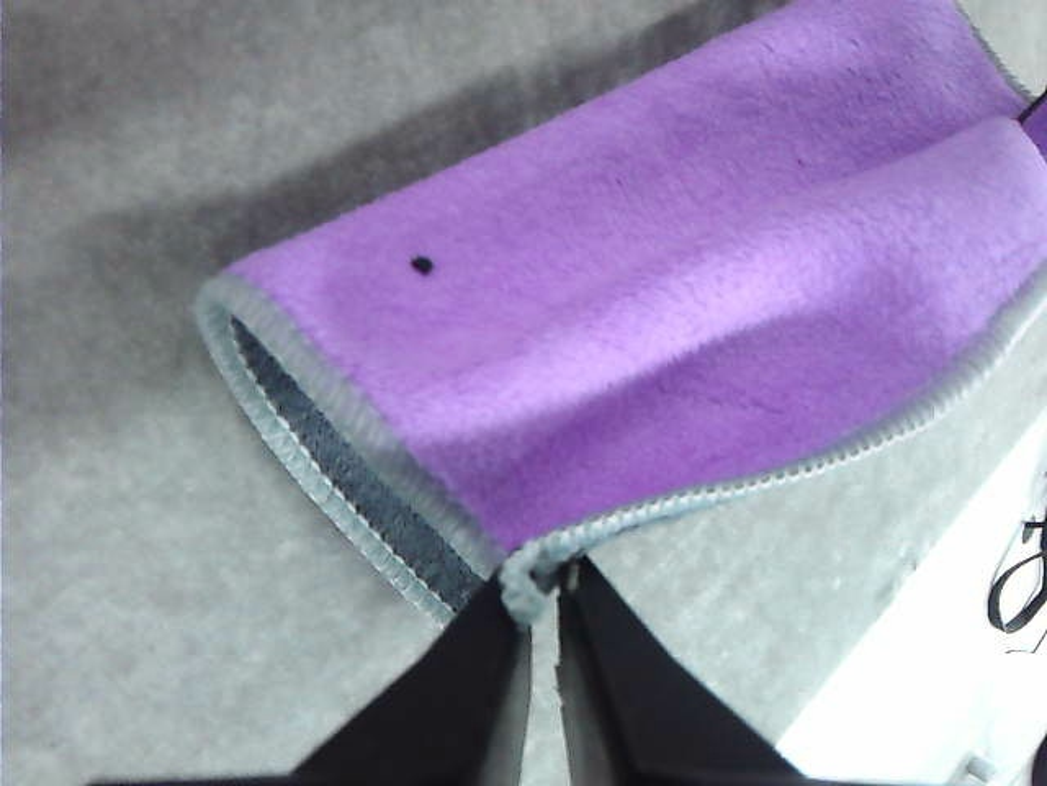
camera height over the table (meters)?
0.163

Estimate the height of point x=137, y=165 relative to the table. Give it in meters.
0.000

